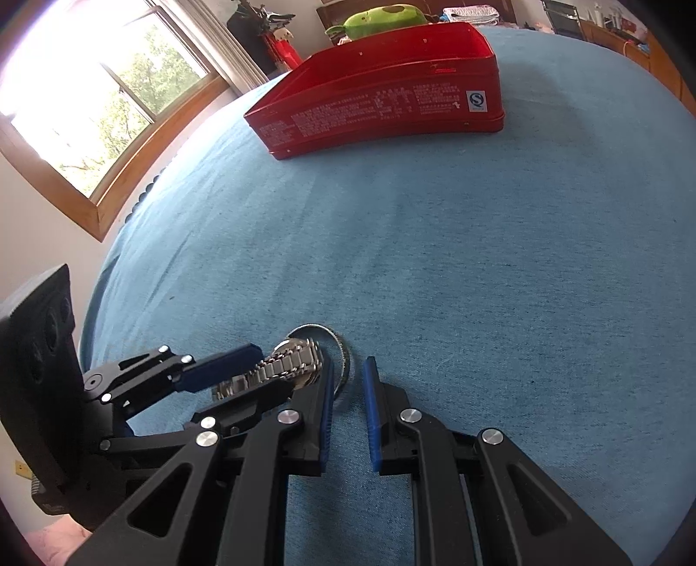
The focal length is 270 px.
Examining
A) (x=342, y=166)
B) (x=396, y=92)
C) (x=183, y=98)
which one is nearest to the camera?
(x=396, y=92)

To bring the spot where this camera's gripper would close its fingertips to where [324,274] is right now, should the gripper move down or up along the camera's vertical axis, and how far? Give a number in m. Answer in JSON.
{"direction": "up", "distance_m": 0.050}

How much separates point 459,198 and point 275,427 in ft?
0.521

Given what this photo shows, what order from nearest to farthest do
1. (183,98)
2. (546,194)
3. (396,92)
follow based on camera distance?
(546,194) < (396,92) < (183,98)

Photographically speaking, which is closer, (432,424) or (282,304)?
(432,424)

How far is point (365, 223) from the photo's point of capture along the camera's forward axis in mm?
172

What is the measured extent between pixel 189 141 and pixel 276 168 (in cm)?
68.1

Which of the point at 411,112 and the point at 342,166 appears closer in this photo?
the point at 411,112

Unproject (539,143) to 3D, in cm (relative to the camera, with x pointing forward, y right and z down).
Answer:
(14.2, 15.0, -11.9)

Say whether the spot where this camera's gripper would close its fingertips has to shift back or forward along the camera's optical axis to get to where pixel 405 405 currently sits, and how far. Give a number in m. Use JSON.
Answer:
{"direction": "back", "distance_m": 0.043}

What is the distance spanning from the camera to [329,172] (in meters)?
0.215

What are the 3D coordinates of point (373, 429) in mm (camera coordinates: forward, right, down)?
(75, 8, 41)

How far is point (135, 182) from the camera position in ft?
3.313

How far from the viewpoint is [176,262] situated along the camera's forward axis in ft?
0.879

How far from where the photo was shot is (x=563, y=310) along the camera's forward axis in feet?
0.330

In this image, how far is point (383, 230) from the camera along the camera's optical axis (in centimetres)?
16.4

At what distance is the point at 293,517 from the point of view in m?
0.109

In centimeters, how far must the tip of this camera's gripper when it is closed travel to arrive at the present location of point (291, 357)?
3.3

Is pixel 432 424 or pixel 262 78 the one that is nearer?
pixel 432 424

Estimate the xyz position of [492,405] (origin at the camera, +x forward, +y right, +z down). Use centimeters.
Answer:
(10.0, 6.5, 4.9)

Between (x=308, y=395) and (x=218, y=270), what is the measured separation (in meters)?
0.176

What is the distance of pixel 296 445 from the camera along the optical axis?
0.068 metres

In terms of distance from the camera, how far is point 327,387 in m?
0.097

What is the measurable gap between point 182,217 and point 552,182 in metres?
0.420

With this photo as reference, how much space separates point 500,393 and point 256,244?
7.95 inches

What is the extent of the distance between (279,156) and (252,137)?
0.489ft

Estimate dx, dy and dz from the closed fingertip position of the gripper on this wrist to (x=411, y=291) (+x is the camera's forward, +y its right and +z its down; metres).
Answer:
(0.011, 0.033, -0.039)
